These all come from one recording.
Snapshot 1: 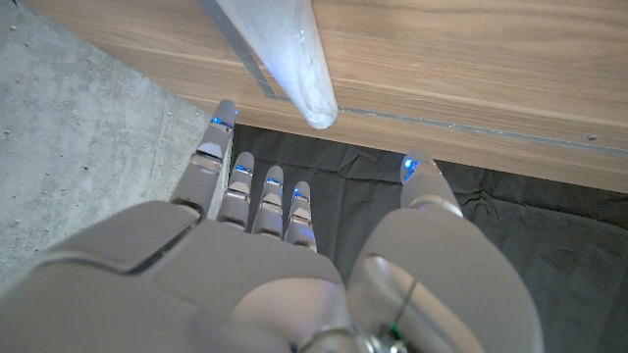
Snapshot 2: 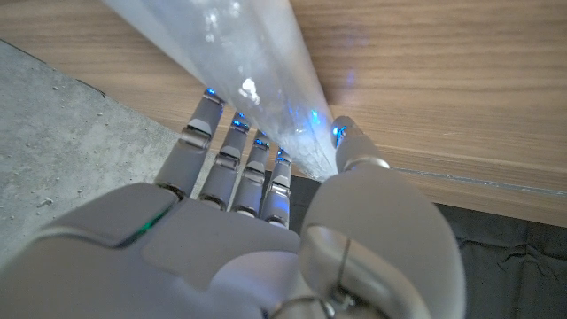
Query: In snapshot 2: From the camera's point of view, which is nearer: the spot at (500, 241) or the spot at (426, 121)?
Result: the spot at (426, 121)
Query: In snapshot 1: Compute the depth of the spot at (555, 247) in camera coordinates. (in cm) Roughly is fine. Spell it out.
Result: sixty-three centimetres
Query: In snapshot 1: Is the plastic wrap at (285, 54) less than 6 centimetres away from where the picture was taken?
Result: no
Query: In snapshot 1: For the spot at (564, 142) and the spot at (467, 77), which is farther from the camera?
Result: the spot at (564, 142)
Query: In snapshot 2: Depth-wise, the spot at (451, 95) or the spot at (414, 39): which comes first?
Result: the spot at (414, 39)
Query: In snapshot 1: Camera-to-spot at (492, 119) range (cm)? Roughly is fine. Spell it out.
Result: twenty-seven centimetres
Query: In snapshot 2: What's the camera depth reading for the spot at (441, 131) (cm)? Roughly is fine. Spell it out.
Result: fourteen centimetres
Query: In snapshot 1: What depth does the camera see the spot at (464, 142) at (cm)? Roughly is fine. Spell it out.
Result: thirty-seven centimetres
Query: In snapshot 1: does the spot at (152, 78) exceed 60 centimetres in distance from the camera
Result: no
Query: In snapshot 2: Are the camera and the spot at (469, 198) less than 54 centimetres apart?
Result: yes
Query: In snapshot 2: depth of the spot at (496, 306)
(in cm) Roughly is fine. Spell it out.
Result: forty-nine centimetres
